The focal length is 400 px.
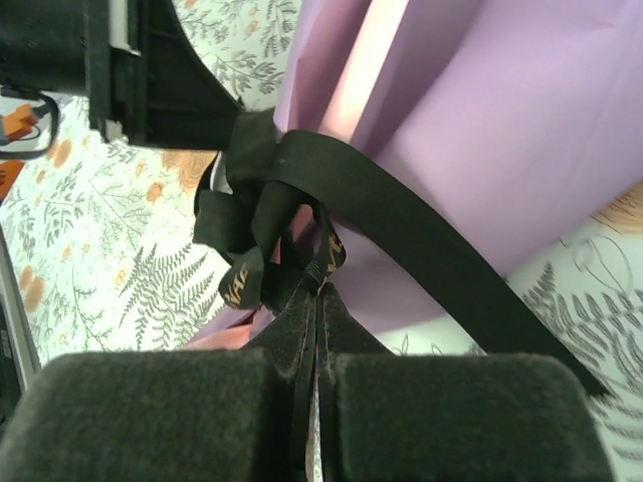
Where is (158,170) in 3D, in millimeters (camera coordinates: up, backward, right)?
(64, -362, -152)

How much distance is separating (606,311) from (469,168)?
3.14 inches

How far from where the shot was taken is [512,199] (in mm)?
145

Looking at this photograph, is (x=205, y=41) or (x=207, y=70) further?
(x=205, y=41)

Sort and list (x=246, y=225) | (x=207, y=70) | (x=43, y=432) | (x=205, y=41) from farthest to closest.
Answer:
(x=205, y=41)
(x=207, y=70)
(x=246, y=225)
(x=43, y=432)

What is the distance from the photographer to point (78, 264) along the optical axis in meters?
0.396

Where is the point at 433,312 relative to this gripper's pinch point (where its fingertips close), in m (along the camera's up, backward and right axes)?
(-0.014, -0.028, 0.051)

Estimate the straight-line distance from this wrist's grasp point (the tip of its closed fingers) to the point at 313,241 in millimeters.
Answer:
20

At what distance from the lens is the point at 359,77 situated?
0.493 feet

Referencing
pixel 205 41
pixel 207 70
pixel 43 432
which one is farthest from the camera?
pixel 205 41

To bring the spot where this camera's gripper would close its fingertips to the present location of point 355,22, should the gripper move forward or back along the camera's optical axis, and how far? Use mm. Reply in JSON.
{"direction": "forward", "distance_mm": 38}

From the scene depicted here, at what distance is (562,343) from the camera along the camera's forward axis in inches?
5.79

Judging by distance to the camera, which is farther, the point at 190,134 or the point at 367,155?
the point at 190,134

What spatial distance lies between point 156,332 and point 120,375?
0.296 m

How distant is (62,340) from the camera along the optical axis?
37.3cm

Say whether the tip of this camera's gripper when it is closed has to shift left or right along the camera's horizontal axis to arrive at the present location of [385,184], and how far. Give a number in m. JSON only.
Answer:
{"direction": "right", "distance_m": 0.023}

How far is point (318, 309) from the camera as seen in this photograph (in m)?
0.112

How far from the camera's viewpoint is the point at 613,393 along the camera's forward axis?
14.6 cm

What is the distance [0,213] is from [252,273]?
611 millimetres

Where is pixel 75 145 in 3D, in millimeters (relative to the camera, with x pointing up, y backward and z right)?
(116, -482, -305)

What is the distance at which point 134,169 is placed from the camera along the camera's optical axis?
0.387 meters

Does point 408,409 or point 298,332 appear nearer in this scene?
point 408,409

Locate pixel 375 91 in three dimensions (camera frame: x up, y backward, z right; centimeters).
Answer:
(5.5, -14.5, 1.9)

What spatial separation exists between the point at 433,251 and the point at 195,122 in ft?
0.569

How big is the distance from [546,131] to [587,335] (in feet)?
0.271

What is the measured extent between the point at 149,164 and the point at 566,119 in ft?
1.134

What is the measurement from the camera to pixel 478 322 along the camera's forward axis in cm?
14.2
